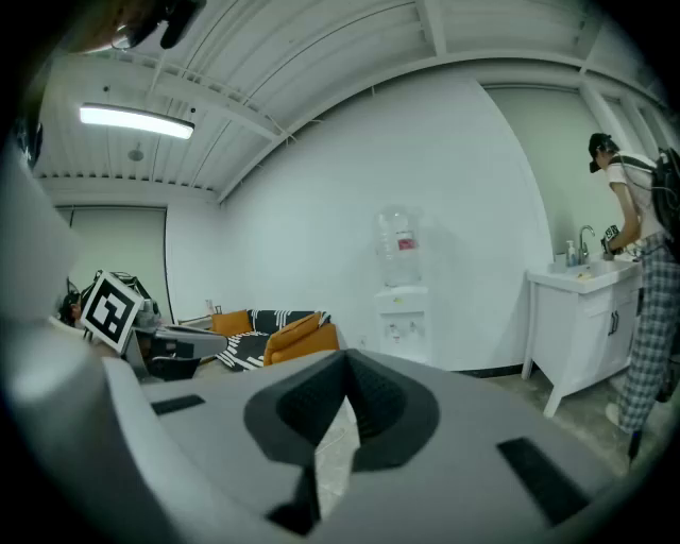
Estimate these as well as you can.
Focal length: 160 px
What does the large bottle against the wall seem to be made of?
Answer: It seems to be made of clear plastic.
Say whether point (320, 409) sits closer to the lens than point (234, 336) does. (Y/N)
Answer: Y.
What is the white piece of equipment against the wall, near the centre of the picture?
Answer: A water dispenser
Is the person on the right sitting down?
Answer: No, they're standing
How far back is point (237, 281) relative to point (403, 163), as seen by the camera (m)?
Answer: Around 1.34 meters.
Depth reading at the dispenser near (400, 291) (m)?
Answer: Around 0.85 meters.
